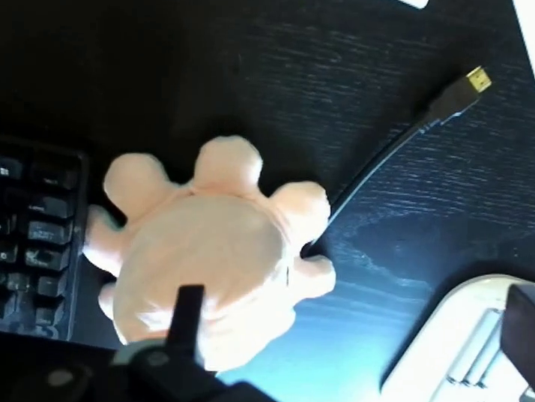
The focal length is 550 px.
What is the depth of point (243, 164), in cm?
34.5
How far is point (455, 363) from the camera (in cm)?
45.9
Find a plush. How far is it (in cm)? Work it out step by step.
Position in the image: (213, 235)
Opposite edges: (195, 166), (231, 367)
Apparent size = sqrt((231 - 195)**2 + (367 - 166)**2) = 204 px
Physical size ~ 12.9 cm
Distance = focal length * physical size / apparent size = 550 * 12.9 / 204 = 34.8 cm
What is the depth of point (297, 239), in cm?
37.3
